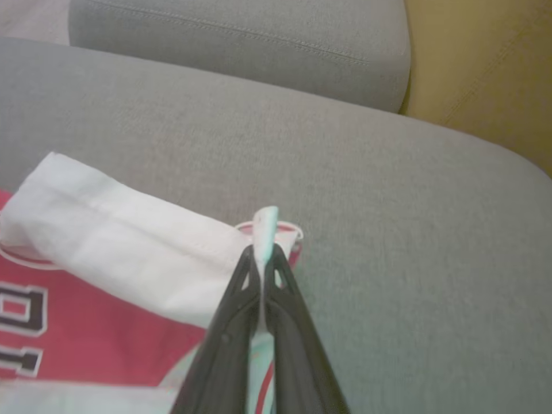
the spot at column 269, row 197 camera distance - 222 millimetres
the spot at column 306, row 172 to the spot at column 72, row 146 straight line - 190 millimetres
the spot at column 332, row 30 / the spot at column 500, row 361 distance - 464 millimetres
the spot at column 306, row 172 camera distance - 246 millimetres
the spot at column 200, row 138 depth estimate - 246 millimetres
